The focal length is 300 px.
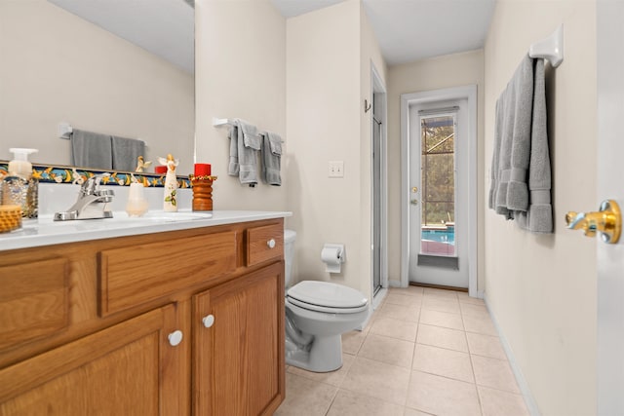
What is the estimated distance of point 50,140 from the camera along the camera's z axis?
3.16ft

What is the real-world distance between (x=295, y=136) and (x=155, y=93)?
112 centimetres

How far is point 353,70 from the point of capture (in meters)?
2.07

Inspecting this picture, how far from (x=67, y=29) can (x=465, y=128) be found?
3050 millimetres

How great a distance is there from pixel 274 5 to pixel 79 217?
197 centimetres

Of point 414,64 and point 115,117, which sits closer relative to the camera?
point 115,117

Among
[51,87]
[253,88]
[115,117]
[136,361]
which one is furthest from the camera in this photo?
[253,88]

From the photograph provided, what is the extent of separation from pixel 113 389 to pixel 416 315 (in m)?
2.24

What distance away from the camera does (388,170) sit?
10.3ft

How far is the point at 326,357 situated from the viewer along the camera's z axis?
166 cm

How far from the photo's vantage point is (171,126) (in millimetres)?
1375

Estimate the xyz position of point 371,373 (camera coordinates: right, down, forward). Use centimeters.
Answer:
(33, 91, 163)

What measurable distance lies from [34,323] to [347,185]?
177 cm

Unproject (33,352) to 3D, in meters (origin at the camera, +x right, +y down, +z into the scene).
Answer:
(-0.51, 0.26, 0.54)

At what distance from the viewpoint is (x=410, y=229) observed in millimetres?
3180

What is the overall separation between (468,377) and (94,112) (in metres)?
2.13

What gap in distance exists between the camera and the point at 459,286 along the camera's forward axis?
3012 millimetres

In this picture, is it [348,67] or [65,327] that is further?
[348,67]

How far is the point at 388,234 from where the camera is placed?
3.17 m

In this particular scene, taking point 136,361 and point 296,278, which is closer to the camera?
point 136,361

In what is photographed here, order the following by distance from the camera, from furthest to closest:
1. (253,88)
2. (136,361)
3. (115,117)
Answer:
1. (253,88)
2. (115,117)
3. (136,361)

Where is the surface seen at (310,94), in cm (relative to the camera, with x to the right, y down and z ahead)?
(-1, -86, 222)

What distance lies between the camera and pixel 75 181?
1021 mm
